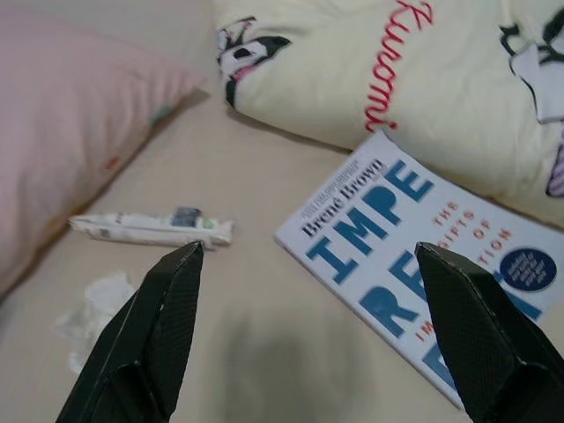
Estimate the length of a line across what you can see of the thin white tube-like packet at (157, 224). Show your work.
Real size ≈ 14.8 cm
Edge pixels: (70, 218), (231, 230)
Size in the image = √((231 − 70)² + (230 − 218)²) = 161 px
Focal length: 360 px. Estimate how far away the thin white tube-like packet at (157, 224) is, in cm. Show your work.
Depth = focal length × real size ÷ size in the image = 360 × 14.8 ÷ 161 = 33.1 cm
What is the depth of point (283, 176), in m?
0.37
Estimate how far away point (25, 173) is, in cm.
29.5
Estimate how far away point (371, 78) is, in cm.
32.8
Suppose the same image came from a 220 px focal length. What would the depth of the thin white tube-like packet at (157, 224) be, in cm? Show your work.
Depth = focal length × real size ÷ size in the image = 220 × 14.8 ÷ 161 = 20.2 cm
